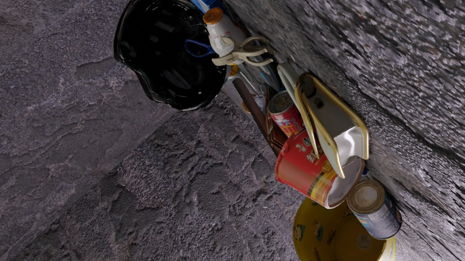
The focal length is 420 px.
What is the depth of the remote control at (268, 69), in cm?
74.5
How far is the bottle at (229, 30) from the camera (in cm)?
72.6
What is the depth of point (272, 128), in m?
0.844
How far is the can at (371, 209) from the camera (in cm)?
81.1
